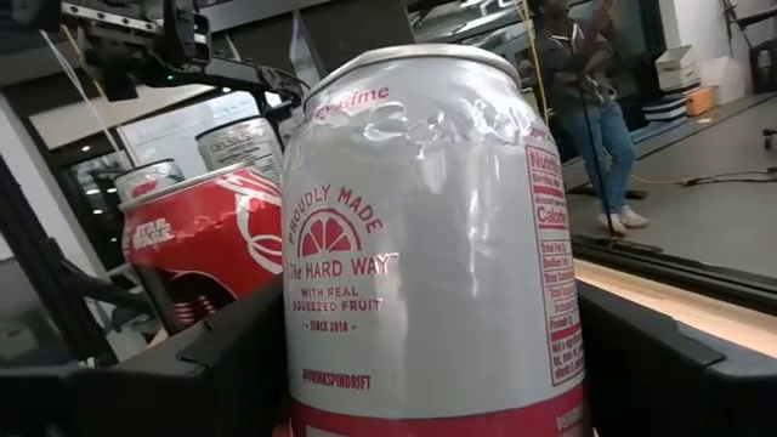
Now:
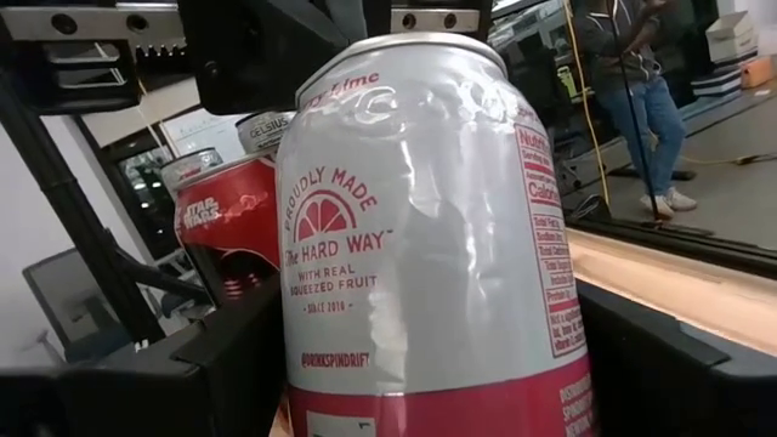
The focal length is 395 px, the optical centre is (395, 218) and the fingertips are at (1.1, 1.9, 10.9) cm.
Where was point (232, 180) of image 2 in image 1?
[187, 200]
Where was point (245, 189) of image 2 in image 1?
[201, 211]
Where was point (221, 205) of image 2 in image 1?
[173, 226]
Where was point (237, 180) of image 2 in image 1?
[192, 200]
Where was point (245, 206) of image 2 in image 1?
[199, 228]
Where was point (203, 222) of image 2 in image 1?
[153, 243]
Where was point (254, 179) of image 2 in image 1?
[210, 199]
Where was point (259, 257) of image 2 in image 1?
[212, 281]
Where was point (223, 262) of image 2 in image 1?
[174, 284]
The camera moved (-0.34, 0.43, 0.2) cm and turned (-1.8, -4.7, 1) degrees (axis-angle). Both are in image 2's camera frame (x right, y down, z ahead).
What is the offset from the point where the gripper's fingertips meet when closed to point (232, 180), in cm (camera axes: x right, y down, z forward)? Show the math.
Same point in image 1: (187, 200)
Lens distortion: small
Without the rotation = (187, 200) rotated by (1.8, 4.7, -1) degrees = (226, 192)
Parallax in y = 192 - 180 = 12 px
Pixels from centre = 192 - 218 = -26 px
Depth = (focal length * move down - pixels from centre * move ahead) / parallax = (395 * 0.43 - (-26) * 0.2) / 12 = (169.85 - (-5.2)) / 12 = 175.05 / 12 = 14.6 cm
Right of the camera = (x - centre x) * depth / focal length = (232 - 395) * 14.6 / 395 = -6.0 cm
Down from the camera = (y - centre y) * depth / focal length = (180 - 218) * 14.6 / 395 = -1.4 cm
Offset = (right, down, depth) - fingertips = (-6.0, -1.4, 14.6) - (1.1, 1.9, 10.9) = (-7.1, -3.3, 3.7) cm
Is that point where the fingertips would close? no
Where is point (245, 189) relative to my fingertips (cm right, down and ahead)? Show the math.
Same point in image 1: (201, 211)
Lens distortion: small
Without the rotation = (201, 211) rotated by (1.8, 4.7, -1) degrees = (239, 202)
Parallax in y = 202 - 189 = 13 px
Pixels from centre = 202 - 218 = -16 px
Depth = (focal length * move down - pixels from centre * move ahead) / parallax = (395 * 0.43 - (-16) * 0.2) / 13 = (169.85 - (-3.2)) / 13 = 173.05 / 13 = 13.3 cm
Right of the camera = (x - centre x) * depth / focal length = (245 - 395) * 13.3 / 395 = -5.1 cm
Down from the camera = (y - centre y) * depth / focal length = (189 - 218) * 13.3 / 395 = -1.0 cm
Offset = (right, down, depth) - fingertips = (-5.1, -1.0, 13.3) - (1.1, 1.9, 10.9) = (-6.2, -2.9, 2.4) cm
Is that point where the fingertips would close? no
